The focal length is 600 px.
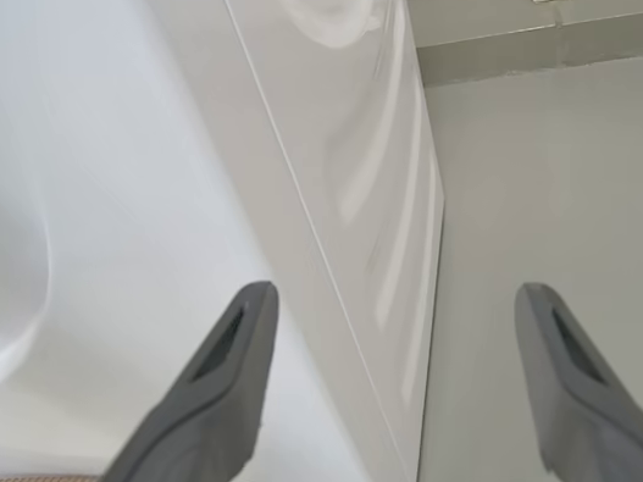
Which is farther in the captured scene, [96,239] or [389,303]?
[389,303]

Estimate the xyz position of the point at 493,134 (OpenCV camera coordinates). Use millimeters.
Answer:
(234, -143, 792)

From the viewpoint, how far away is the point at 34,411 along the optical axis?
37.0cm

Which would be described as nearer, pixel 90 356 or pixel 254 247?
pixel 254 247

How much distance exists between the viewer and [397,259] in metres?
0.449

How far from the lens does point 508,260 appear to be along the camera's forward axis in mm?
618

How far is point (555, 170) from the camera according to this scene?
0.701m

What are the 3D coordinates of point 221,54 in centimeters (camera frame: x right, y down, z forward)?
(-3.7, -6.8, 22.0)

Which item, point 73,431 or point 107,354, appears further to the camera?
point 73,431

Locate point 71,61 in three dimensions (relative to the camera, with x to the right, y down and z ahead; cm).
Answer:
(-8.1, -5.8, 19.9)

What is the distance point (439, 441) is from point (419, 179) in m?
0.227

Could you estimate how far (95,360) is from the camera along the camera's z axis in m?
0.319

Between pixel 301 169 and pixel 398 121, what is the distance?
0.217 m

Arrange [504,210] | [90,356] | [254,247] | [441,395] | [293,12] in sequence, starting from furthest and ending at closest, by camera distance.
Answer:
[504,210], [441,395], [90,356], [293,12], [254,247]

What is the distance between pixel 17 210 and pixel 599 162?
627mm

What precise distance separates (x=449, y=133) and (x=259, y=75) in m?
0.615

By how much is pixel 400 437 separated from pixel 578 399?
1.192 feet

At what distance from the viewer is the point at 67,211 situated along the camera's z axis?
248mm

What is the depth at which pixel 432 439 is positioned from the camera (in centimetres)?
50.0

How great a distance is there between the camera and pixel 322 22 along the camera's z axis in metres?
0.325

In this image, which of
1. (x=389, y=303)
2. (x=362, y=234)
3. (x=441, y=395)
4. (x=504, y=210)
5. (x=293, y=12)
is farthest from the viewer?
(x=504, y=210)

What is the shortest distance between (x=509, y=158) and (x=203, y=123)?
609 mm

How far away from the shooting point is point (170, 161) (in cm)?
21.9
